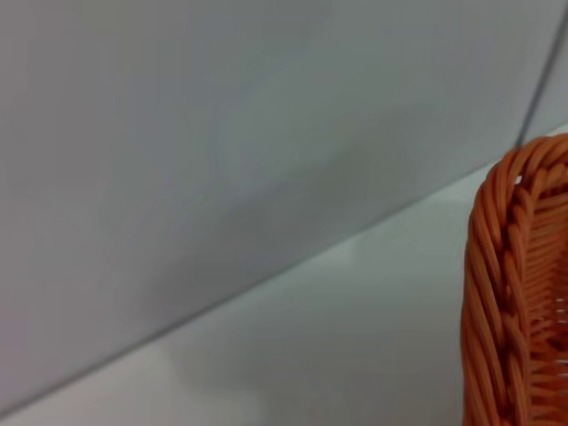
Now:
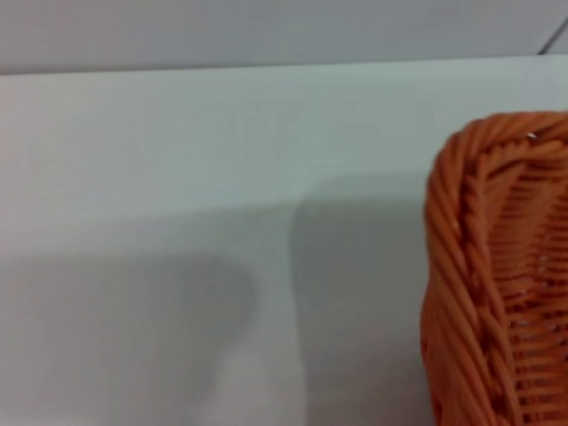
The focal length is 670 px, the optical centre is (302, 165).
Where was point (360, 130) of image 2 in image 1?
[363, 316]
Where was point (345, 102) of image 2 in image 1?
[339, 287]
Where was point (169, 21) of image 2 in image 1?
[125, 311]
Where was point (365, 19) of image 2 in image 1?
[323, 210]
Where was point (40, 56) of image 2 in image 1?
[22, 385]
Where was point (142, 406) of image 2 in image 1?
out of view
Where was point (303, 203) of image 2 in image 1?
out of view
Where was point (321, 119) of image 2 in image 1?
[320, 320]
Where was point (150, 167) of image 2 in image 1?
out of view
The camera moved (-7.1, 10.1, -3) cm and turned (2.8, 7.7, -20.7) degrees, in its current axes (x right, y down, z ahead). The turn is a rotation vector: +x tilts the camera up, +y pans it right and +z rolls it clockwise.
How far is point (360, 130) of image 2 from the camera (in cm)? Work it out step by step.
Same point in image 1: (363, 316)
Lens distortion: small
With the camera's turn undone = (363, 316) rotated by (-2.8, -7.7, 20.7) degrees = (211, 346)
Disparity in y = 346 - 130 = 216 px
Pixels from centre = 346 - 165 = 181 px
Depth = (focal length × move down - pixels from centre × move ahead) / disparity = (670 × 10.1 - 181 × (-3)) / 216 = (6767 - (-543)) / 216 = 7310 / 216 = 33.8 cm
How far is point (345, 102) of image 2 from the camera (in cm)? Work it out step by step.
Same point in image 1: (339, 287)
Lens distortion: small
With the camera's turn undone = (339, 287) rotated by (-2.8, -7.7, 20.7) degrees = (198, 310)
Disparity in y = 310 - 102 = 208 px
Pixels from centre = 310 - 165 = 145 px
Depth = (focal length × move down - pixels from centre × move ahead) / disparity = (670 × 10.1 - 145 × (-3)) / 208 = (6767 - (-435)) / 208 = 7202 / 208 = 34.6 cm
